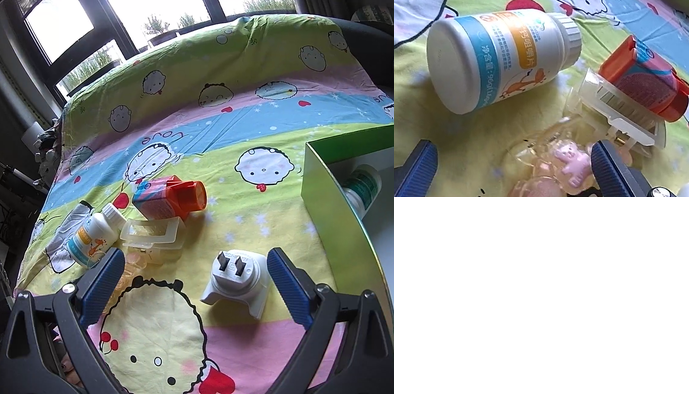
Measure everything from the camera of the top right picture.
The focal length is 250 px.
Question: Would you mind estimating how wide the white pill bottle located at 502,63 is?
(A) 1.1 centimeters
(B) 4.7 centimeters
(C) 2.3 centimeters
(D) 9.5 centimeters
Answer: B

Question: Let me know the depth of the orange-capped container located at 644,75.
(A) 10.2 centimeters
(B) 17.2 centimeters
Answer: B

